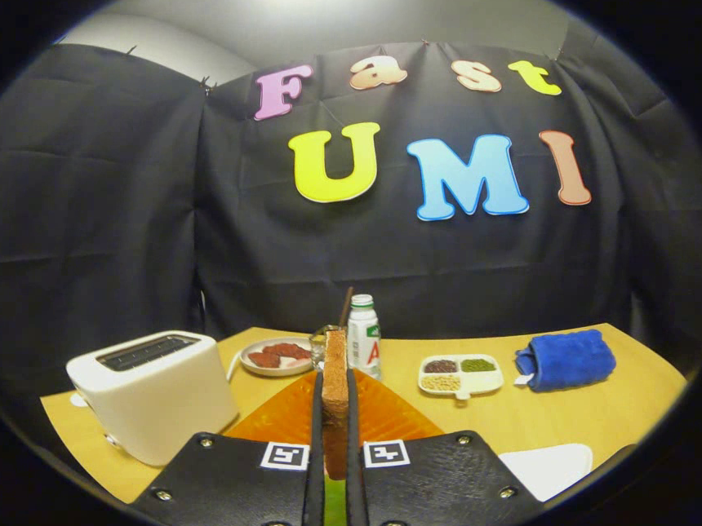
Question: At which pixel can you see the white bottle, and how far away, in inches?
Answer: (363, 338), 16.6 inches

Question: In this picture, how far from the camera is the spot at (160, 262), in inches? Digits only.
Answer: 29.5

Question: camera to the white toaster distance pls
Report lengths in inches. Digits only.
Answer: 7.3

